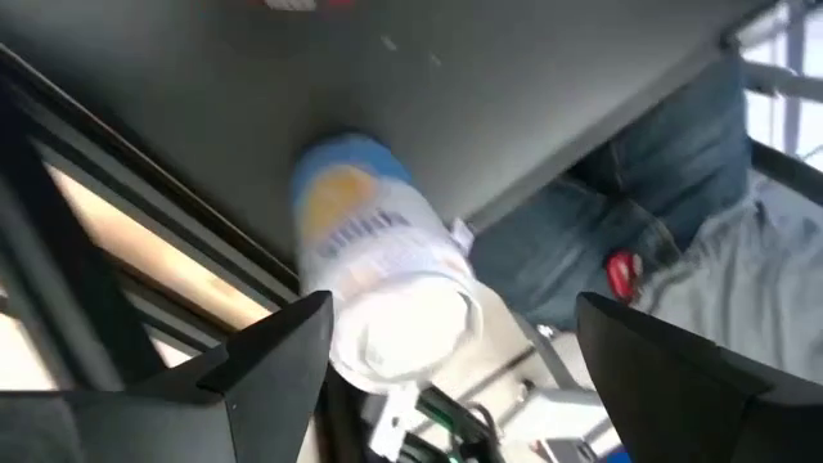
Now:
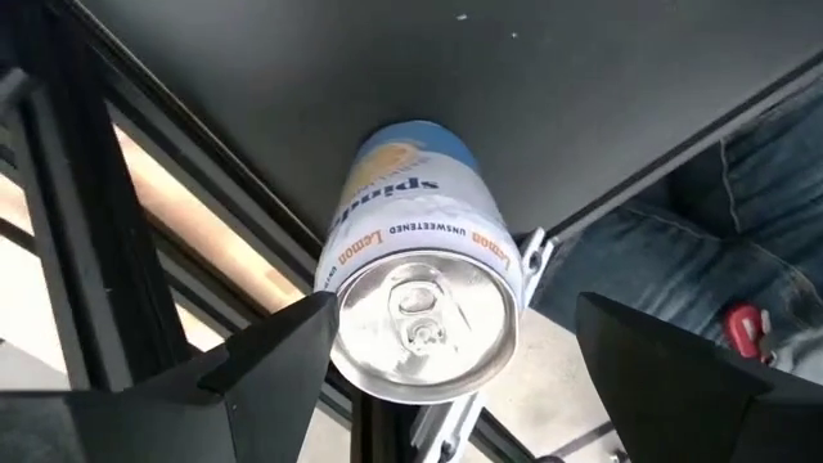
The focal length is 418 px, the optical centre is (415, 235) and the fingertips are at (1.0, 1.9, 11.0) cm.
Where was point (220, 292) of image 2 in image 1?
[166, 305]
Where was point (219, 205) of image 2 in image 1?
[158, 224]
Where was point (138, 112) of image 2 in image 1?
[67, 144]
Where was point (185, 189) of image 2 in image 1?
[123, 214]
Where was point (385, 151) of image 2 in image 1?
[337, 177]
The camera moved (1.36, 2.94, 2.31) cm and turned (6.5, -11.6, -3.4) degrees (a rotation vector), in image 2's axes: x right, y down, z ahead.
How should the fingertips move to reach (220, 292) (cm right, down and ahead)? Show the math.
In image 1: (166, 305)
Lens distortion: small
Corrected for the turn = (166, 305) rotated by (-6.5, 11.6, 3.4) degrees = (261, 334)
Shift in y = 334 - 292 = 42 px
Pixels from centre = 334 - 235 = 99 px
Depth = (focal length * move down - pixels from centre * move ahead) / shift = (418 * 2.94 - 99 * 2.31) / 42 = (1228.92 - 228.69) / 42 = 1000.23 / 42 = 23.8 cm
Right of the camera = (x - centre x) * depth / focal length = (220 - 415) * 23.8 / 418 = -11.1 cm
Down from the camera = (y - centre y) * depth / focal length = (292 - 235) * 23.8 / 418 = 3.2 cm
Offset = (right, down, depth) - fingertips = (-11.1, 3.2, 23.8) - (1.0, 1.9, 11.0) = (-12.1, 1.3, 12.8) cm
Between the fingers? no
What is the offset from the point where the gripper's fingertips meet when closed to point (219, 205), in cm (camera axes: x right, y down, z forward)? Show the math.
In image 1: (158, 224)
Lens distortion: small
Corrected for the turn = (158, 224) rotated by (-6.5, 11.6, 3.4) degrees = (262, 259)
Shift in y = 259 - 205 = 54 px
Pixels from centre = 259 - 235 = 24 px
Depth = (focal length * move down - pixels from centre * move ahead) / shift = (418 * 2.94 - 24 * 2.31) / 54 = (1228.92 - 55.44) / 54 = 1173.48 / 54 = 21.7 cm
Right of the camera = (x - centre x) * depth / focal length = (219 - 415) * 21.7 / 418 = -10.2 cm
Down from the camera = (y - centre y) * depth / focal length = (205 - 235) * 21.7 / 418 = -1.6 cm
Offset = (right, down, depth) - fingertips = (-10.2, -1.6, 21.7) - (1.0, 1.9, 11.0) = (-11.2, -3.5, 10.7) cm
Between the fingers? no
